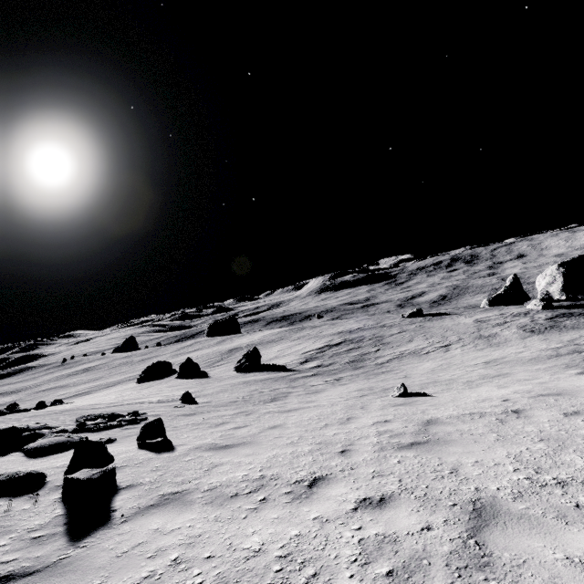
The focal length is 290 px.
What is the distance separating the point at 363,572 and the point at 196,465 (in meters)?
4.17

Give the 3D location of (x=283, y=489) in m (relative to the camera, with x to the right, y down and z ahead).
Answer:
(-0.13, 2.90, 4.29)

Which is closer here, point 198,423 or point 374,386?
point 198,423

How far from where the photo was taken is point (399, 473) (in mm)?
4453

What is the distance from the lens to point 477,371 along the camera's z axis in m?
14.0

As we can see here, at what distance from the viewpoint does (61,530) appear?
12.1ft

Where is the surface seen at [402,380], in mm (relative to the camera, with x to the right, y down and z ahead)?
(5538, 4444, 14586)

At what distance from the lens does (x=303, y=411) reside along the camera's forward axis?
1018cm

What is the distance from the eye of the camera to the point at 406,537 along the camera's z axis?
289 cm

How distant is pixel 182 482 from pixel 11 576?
7.44 feet

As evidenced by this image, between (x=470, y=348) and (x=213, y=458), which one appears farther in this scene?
(x=470, y=348)

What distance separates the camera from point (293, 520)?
135 inches

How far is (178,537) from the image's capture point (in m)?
3.32

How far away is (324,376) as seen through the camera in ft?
63.7

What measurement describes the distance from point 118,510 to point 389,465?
4.11 metres

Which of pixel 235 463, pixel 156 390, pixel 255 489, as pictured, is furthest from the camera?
pixel 156 390

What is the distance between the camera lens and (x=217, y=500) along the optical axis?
4.15m

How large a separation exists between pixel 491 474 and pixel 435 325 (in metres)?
32.7

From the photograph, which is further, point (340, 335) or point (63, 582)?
point (340, 335)

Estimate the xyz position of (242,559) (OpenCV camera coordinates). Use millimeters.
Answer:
(-479, 2578, 2811)

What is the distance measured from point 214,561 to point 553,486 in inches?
159

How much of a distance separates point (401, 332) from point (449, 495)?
31160 mm

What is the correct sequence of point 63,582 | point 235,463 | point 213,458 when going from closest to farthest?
point 63,582
point 235,463
point 213,458
